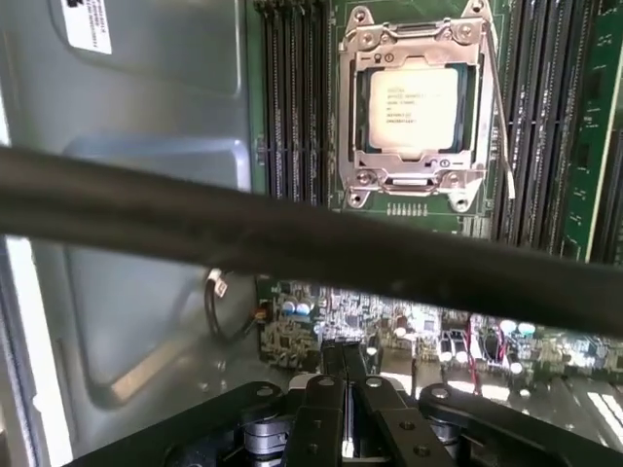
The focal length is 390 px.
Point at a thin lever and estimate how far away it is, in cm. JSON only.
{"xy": [498, 108], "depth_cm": 18.7}
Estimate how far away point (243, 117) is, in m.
0.215
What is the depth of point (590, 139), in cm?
16.7
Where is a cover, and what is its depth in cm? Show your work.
Position in the image: (352, 108)
Edge pixels: (339, 113), (503, 106)
Apparent size = √((503 − 339)² + (113 − 106)²) = 164 px
Physical size ≈ 8.1 cm
Depth = focal length × physical size ÷ apparent size = 390 × 8.1 ÷ 164 = 19.3 cm
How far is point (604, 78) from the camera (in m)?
0.157
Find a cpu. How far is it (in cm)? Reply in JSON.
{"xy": [419, 102], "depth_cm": 19.1}
